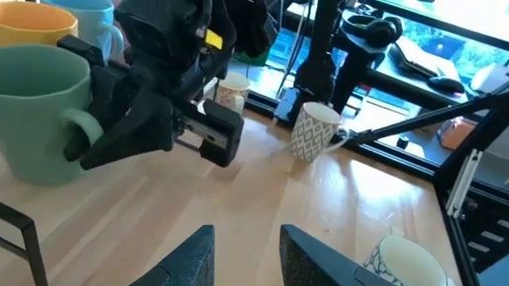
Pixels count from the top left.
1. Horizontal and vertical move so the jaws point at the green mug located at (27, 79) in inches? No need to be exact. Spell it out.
Seven inches to the left / two inches up
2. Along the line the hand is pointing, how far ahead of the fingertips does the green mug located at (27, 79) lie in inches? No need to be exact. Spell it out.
Eight inches
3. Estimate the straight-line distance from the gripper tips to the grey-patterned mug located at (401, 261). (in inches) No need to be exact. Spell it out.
Fifteen inches
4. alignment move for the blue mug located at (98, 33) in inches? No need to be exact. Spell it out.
Six inches to the left / four inches up
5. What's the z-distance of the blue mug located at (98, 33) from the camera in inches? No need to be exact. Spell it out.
Sixteen inches
